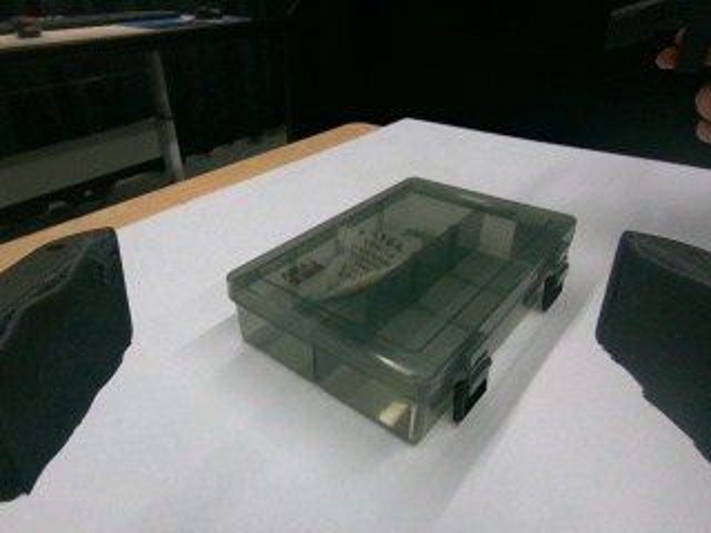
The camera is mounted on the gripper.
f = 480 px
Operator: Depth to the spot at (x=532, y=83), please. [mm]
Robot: 840 millimeters
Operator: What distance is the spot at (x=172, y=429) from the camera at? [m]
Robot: 0.235 meters
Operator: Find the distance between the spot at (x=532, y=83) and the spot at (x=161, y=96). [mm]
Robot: 1299 millimeters
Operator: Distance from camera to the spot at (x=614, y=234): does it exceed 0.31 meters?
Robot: Yes
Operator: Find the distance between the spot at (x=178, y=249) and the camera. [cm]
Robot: 39.0 centimeters
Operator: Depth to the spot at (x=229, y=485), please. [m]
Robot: 0.210 meters
